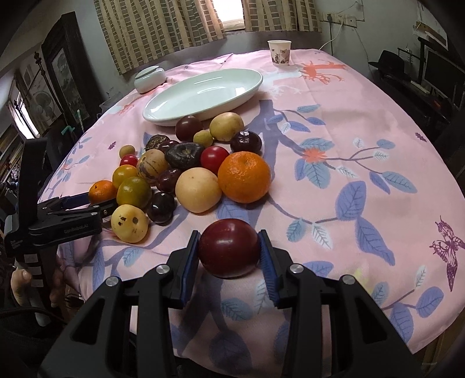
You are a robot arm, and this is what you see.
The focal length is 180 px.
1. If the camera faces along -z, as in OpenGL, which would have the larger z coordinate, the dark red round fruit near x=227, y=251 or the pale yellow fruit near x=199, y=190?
The dark red round fruit.
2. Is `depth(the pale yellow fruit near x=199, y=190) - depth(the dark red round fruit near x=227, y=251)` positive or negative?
Positive.
